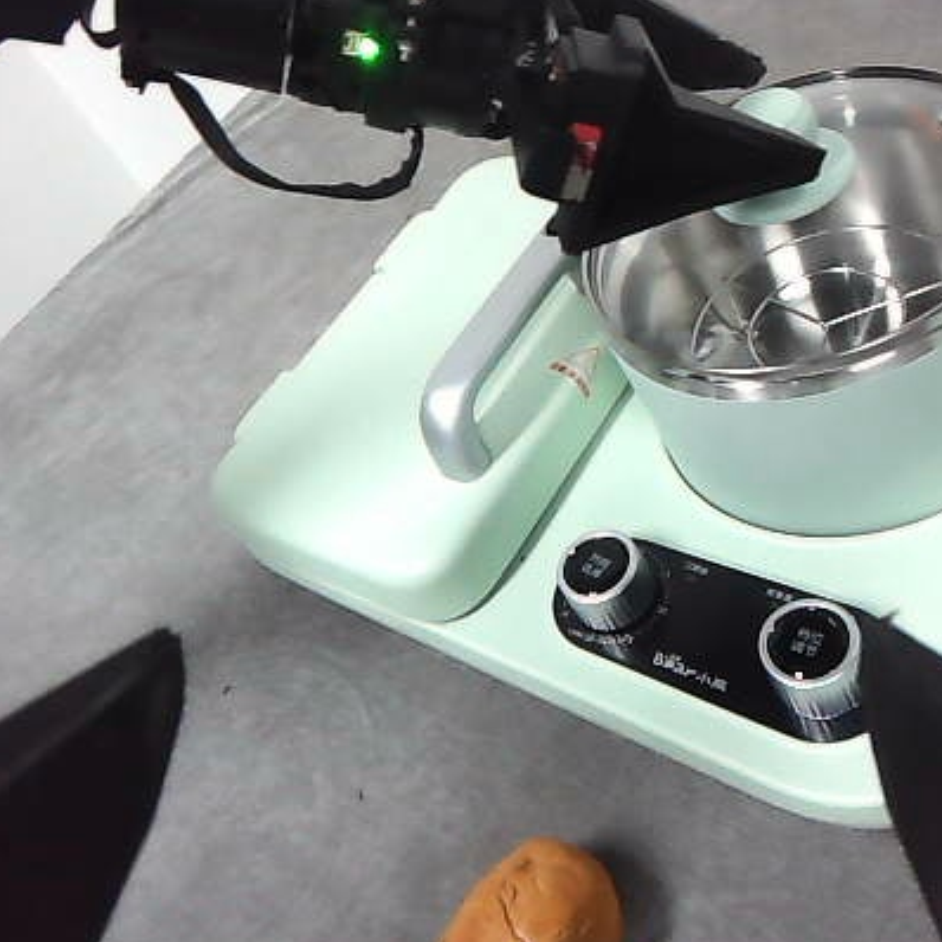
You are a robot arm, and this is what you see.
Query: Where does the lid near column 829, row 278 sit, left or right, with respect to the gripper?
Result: Right
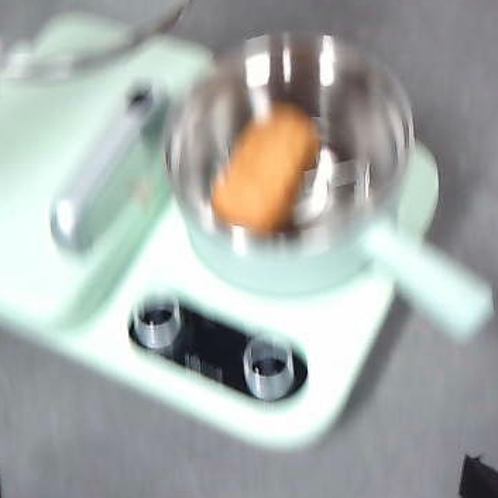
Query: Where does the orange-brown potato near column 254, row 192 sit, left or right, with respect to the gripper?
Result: Right
